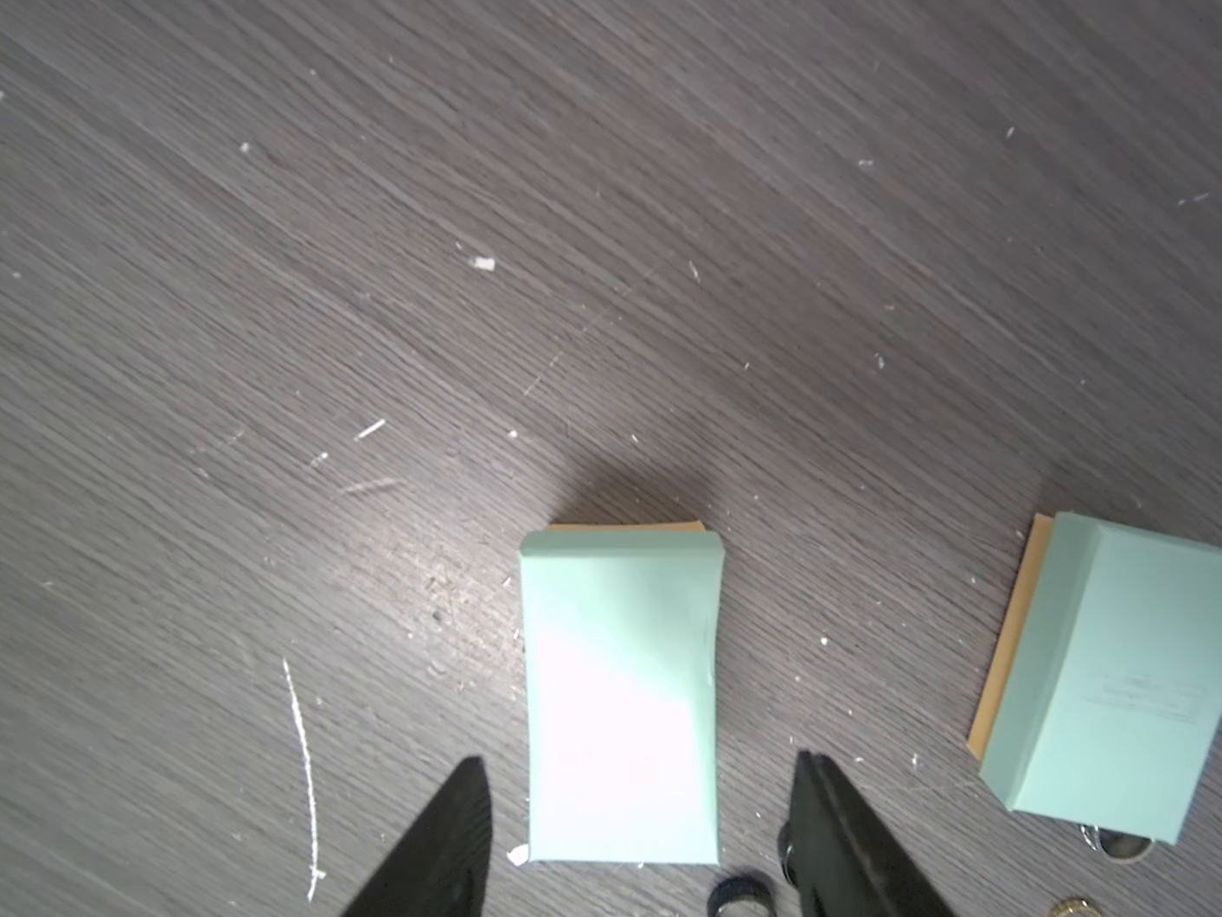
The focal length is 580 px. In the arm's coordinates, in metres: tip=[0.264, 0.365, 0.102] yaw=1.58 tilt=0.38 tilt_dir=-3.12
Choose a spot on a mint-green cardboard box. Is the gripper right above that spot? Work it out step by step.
Mint-green cardboard box: at (1144, 602)
Going straight down, the gripper lands at: (664, 647)
Offset right in the picture: about 0.130 m
Offset up in the picture: about 0.008 m
Picture right, in the arm's axes = (cos(yaw), sin(yaw)) = (cos(1.58), sin(1.58)) = (-0.009, 1.000)
Picture up, in the arm's axes = (-sin(yaw), cos(yaw)) = (-1.000, -0.009)
Move = offset right * picture right + offset up * picture up = 0.130 * (-0.009, 1.000) + 0.008 * (-1.000, -0.009) = (-0.009, 0.130) m
Target = tip + move = (0.264, 0.365) + (-0.009, 0.130) = (0.255, 0.495) m
Length of the move = sqrt((-0.009)^2 + 0.130^2) = 0.130 m
Lined up (within 0.02 m)? 0.130 >= 0.02, so no
